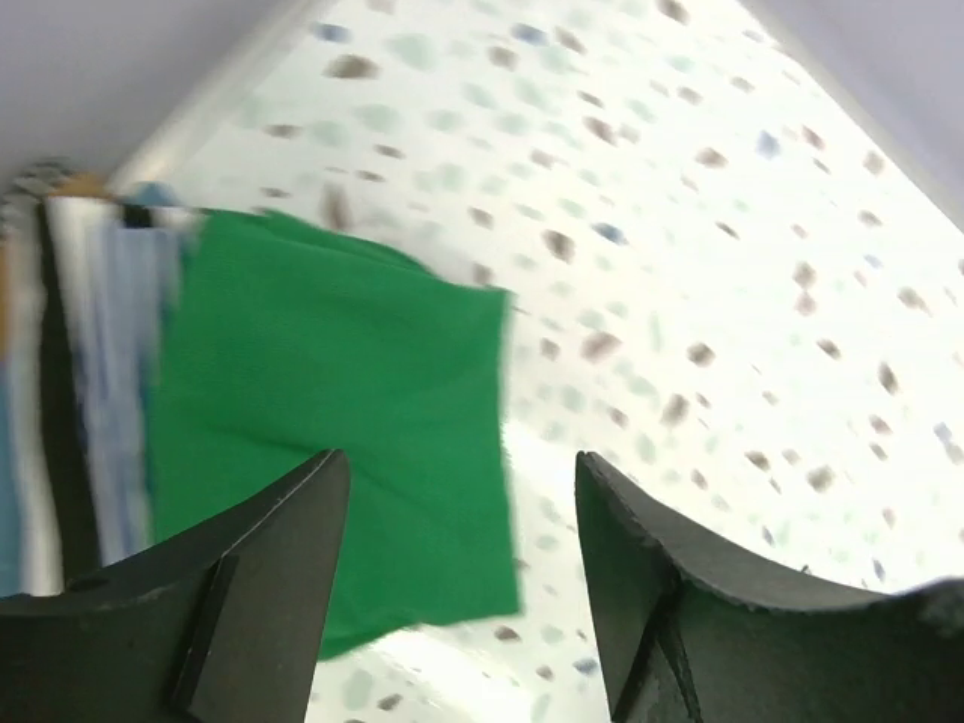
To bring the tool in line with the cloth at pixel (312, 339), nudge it left.
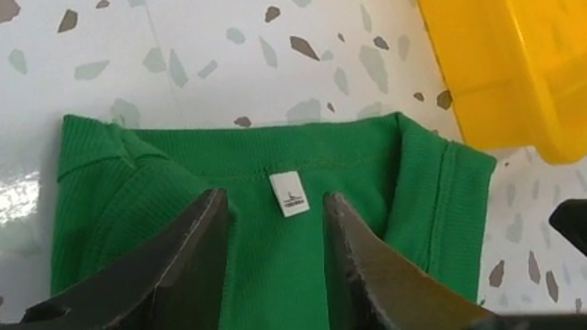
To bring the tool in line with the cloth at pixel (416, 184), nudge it right.
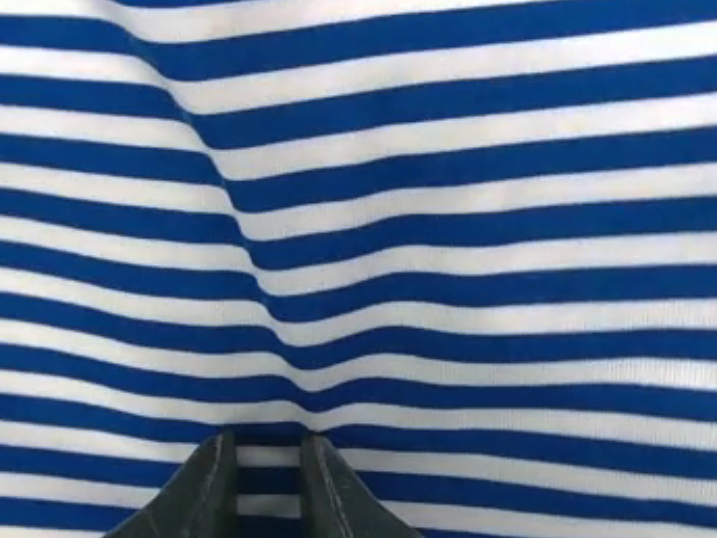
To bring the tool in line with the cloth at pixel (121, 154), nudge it left.
